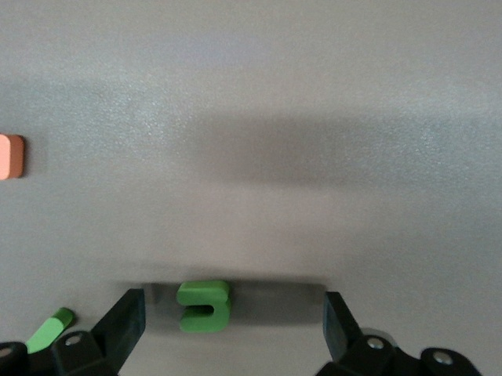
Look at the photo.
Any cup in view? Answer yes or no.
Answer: No.
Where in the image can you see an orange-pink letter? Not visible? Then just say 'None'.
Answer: (12, 156)
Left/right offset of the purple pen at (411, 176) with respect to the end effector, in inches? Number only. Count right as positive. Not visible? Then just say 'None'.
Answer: None
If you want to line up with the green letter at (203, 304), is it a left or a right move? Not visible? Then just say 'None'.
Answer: left
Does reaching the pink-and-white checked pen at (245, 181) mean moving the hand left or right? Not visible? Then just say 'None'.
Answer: None
